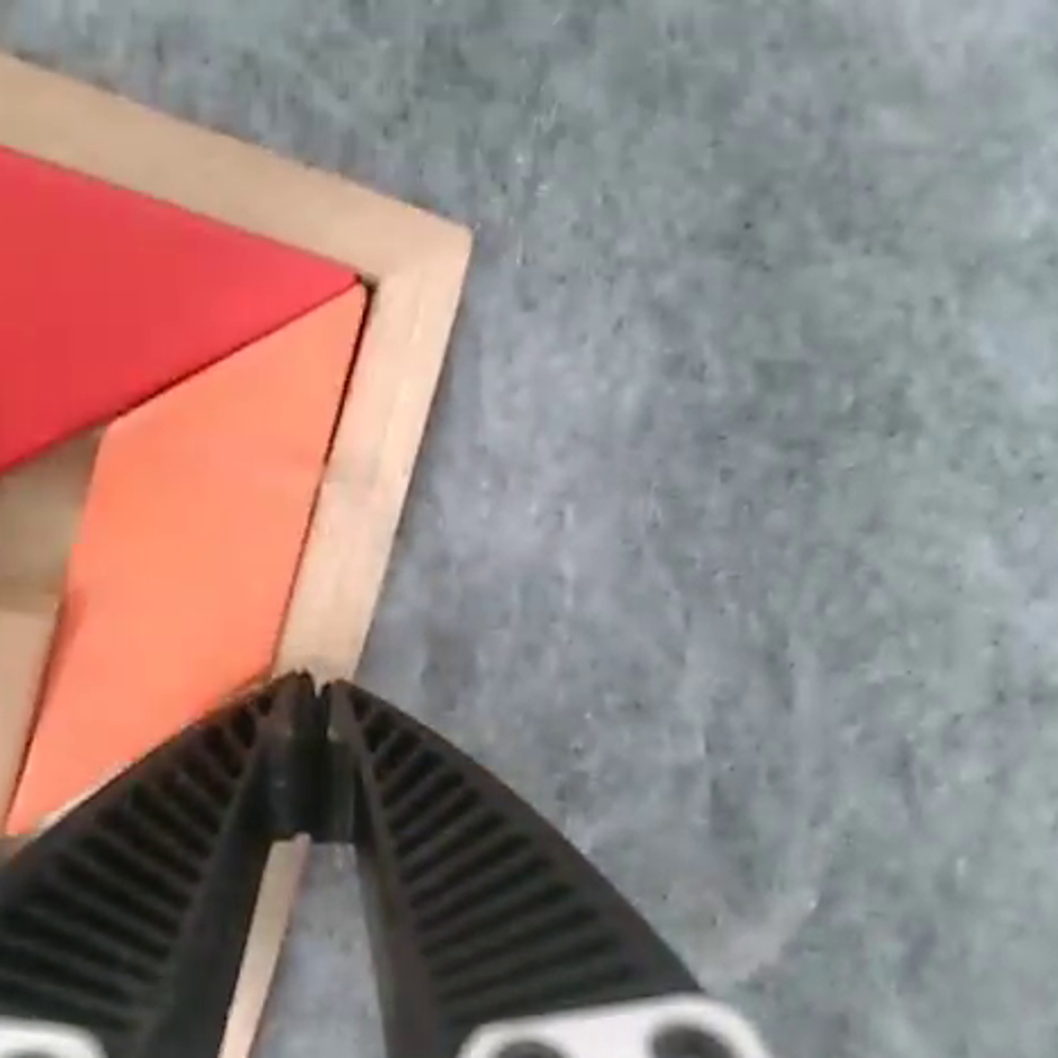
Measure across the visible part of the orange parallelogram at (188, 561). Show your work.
True size ~ 2.7 cm
Opposite edges: (77, 532), (292, 589)
Size in pixels = sqrt((292 - 77)**2 + (589 - 532)**2) = 222 px
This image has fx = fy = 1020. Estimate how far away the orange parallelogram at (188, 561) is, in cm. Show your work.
Depth = focal length * true size / size in pixels = 1020 * 2.7 / 222 = 12.4 cm
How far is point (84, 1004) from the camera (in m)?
0.075
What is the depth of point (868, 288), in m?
0.145
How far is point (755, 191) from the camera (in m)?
0.142
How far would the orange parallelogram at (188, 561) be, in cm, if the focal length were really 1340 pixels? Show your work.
Depth = focal length * true size / size in pixels = 1340 * 2.7 / 222 = 16.3 cm
